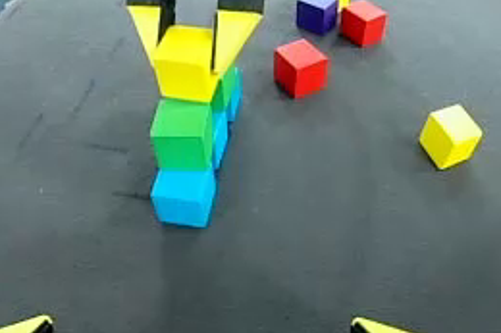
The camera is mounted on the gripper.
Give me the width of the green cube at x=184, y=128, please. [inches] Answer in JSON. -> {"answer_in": 1.3}
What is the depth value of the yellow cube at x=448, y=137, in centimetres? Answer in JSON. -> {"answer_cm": 23.3}
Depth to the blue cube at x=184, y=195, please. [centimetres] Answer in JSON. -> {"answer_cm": 22.8}
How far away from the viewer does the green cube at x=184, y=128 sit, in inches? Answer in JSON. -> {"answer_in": 8.7}
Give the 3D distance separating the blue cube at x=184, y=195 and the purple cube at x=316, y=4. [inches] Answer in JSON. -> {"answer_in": 9.0}
